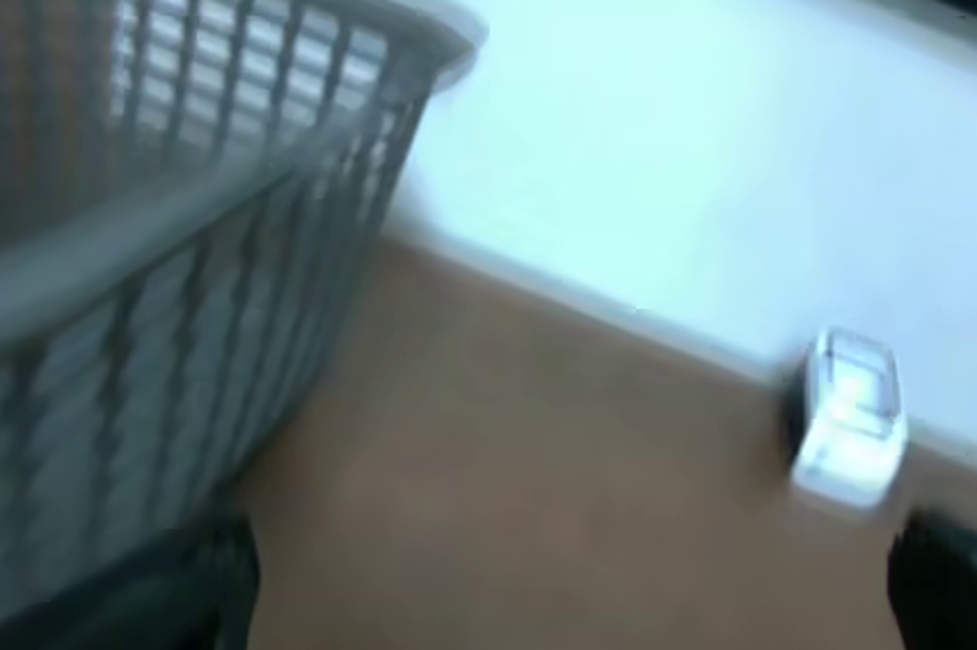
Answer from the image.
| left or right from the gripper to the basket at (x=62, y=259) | left |
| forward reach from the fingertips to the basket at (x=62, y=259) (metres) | 0.09 |
